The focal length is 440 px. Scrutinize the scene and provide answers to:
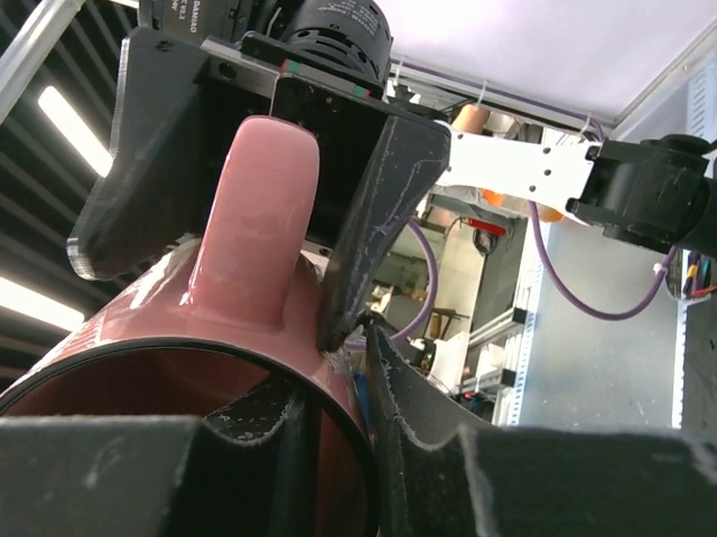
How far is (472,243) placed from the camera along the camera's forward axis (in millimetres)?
4390

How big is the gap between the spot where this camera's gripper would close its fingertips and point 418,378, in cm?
5.6

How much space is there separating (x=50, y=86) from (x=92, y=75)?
0.473 metres

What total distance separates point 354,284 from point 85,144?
132.76 inches

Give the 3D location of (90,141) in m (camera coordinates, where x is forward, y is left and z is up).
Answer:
(2.864, 1.768, 0.863)

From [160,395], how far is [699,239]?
0.418 m

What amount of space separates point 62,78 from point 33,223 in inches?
35.18

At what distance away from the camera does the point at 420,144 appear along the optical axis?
0.448 ft

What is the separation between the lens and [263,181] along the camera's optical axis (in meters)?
0.090

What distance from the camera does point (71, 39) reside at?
2622 mm

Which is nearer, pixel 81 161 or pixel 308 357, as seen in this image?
pixel 308 357

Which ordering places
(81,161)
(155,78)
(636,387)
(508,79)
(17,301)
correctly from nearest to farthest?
(155,78) < (636,387) < (508,79) < (17,301) < (81,161)

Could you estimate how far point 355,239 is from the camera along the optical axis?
0.362 feet

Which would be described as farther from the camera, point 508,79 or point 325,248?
point 508,79

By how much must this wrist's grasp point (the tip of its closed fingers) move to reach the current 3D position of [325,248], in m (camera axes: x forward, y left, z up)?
(0.045, 0.011, 0.030)

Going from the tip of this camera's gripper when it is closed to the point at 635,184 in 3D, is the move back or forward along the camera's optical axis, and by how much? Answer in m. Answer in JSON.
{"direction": "forward", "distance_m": 0.192}

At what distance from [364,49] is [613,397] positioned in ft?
1.576

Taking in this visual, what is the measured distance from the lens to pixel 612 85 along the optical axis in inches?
25.12

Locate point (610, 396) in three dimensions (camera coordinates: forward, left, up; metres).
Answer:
(0.502, -0.290, -0.144)

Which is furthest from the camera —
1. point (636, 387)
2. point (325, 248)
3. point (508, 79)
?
point (508, 79)

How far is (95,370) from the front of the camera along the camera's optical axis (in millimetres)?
110

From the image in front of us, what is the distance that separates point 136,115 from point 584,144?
0.370m

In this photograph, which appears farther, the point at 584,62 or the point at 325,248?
the point at 584,62

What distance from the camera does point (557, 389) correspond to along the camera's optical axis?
62.9 cm

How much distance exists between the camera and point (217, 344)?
82mm

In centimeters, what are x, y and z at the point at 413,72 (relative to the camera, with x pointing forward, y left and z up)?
(70.3, -8.9, 32.2)

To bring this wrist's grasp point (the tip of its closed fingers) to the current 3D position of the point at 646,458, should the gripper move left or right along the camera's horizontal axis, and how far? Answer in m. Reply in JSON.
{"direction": "right", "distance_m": 0.026}
